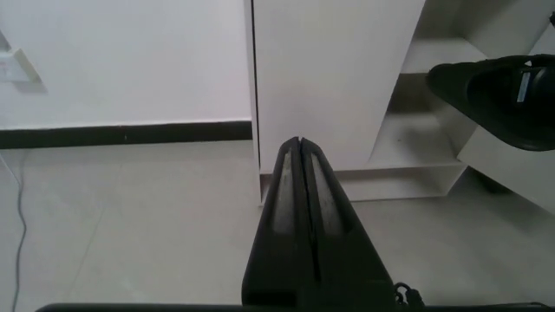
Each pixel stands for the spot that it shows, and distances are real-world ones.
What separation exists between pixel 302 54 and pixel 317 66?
0.123 ft

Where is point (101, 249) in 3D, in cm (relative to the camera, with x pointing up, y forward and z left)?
(-22.7, 70.6, 44.2)

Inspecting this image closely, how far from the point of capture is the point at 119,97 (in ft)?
2.684

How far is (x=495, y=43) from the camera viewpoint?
0.610 meters

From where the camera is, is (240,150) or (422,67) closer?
(422,67)

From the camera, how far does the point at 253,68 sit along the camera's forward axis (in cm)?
48.4

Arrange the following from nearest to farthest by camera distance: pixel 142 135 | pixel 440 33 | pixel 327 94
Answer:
pixel 327 94, pixel 440 33, pixel 142 135

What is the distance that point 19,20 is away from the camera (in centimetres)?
66.5

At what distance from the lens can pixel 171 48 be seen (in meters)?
0.739

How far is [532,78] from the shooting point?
0.363 meters

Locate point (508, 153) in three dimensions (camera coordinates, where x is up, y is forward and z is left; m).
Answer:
(0.014, 0.631, -0.534)

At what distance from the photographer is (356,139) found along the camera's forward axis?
0.634m

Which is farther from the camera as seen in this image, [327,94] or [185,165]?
[185,165]

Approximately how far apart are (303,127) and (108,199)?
60.0 cm

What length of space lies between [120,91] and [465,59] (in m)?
0.898

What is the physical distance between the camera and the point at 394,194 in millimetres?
829

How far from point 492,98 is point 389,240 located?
1.524 feet

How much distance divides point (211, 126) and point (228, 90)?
0.451 ft

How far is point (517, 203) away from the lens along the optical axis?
83.3 centimetres

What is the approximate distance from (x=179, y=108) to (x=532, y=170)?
92.0 cm

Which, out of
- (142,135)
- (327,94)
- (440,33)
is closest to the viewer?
(327,94)

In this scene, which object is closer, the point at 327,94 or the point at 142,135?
the point at 327,94

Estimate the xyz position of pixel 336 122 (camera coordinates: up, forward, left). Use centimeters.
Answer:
(7.9, 59.3, -12.8)
